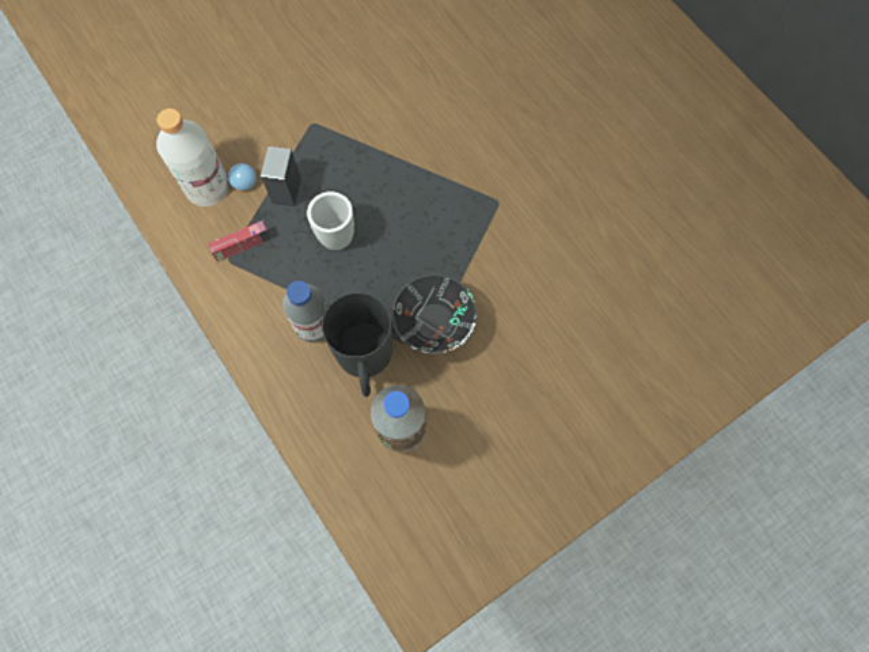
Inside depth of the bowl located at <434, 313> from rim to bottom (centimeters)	3.5
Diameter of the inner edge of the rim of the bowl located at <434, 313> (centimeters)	11.2
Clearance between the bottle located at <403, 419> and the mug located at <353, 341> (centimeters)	1.6
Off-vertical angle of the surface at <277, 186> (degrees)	0
